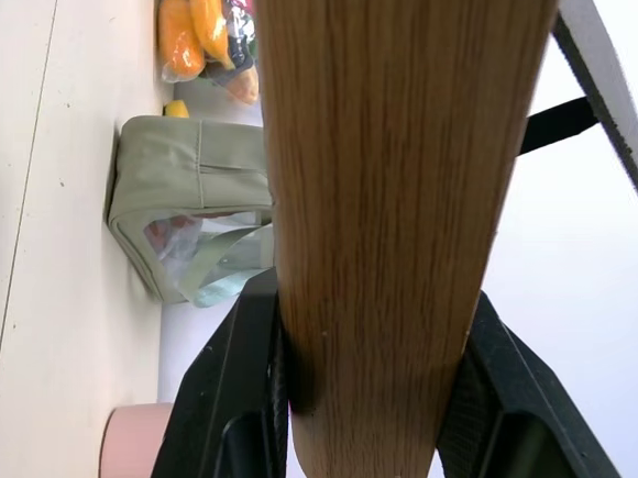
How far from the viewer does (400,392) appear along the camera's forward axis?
0.235ft

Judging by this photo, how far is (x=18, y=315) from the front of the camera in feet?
0.662

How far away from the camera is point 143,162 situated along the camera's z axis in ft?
1.133

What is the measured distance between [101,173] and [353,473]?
1.055ft

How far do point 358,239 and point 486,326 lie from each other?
0.030 metres

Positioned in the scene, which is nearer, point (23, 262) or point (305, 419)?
point (305, 419)

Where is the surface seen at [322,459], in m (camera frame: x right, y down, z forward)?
(0.001, 0.045, 0.088)

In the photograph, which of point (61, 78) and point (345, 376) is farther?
point (61, 78)

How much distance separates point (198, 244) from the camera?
1.372 ft

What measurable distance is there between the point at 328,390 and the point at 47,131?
237mm

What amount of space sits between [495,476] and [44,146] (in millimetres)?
256

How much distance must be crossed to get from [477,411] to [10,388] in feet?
0.711

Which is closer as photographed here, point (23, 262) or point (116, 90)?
point (23, 262)

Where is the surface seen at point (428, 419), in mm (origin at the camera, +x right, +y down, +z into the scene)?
(19, 31, 76)

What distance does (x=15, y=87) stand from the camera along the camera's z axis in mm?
200

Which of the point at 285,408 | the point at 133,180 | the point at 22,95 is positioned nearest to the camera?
the point at 285,408

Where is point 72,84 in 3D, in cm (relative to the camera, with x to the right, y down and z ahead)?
(-15.7, -9.8, 26.8)

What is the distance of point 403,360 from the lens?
67mm

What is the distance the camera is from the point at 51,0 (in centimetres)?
23.7

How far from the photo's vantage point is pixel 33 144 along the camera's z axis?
0.217 m

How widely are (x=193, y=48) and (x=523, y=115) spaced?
0.497 meters

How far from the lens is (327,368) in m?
0.069

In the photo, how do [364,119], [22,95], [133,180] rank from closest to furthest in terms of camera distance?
1. [364,119]
2. [22,95]
3. [133,180]
